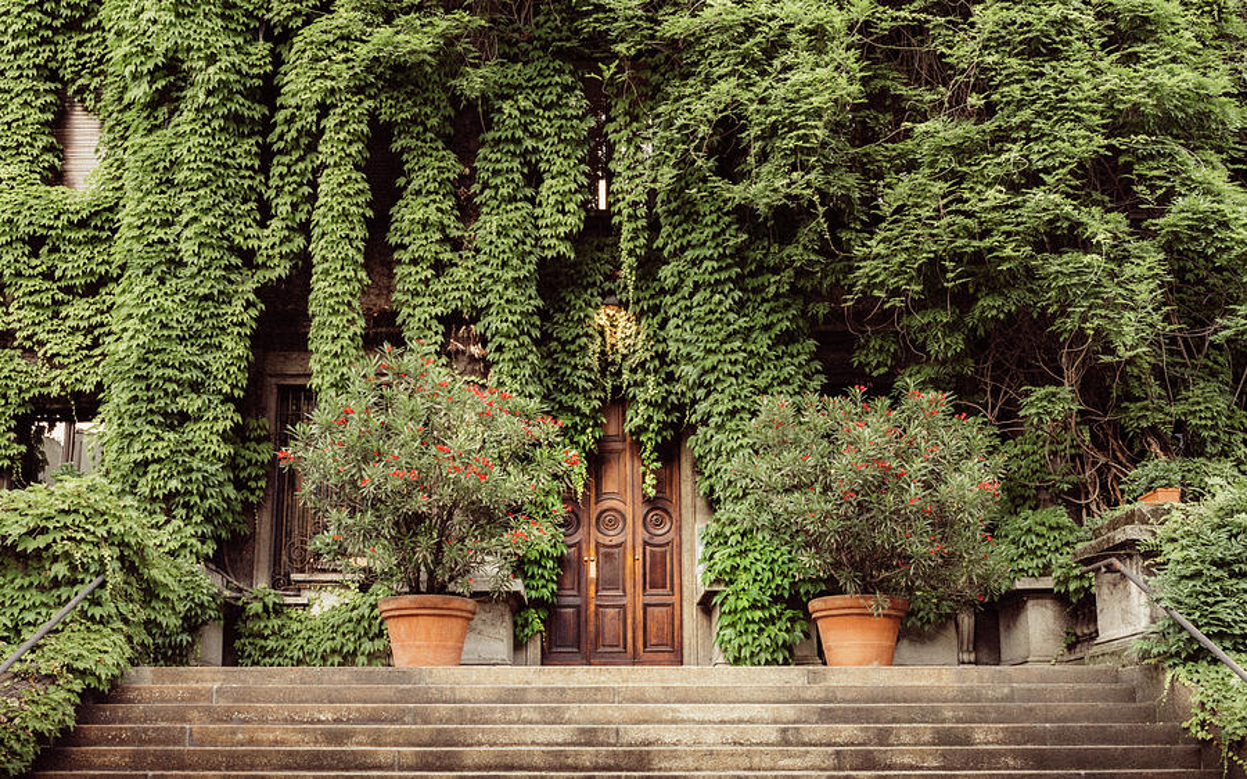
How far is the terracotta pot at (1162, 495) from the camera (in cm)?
938.3
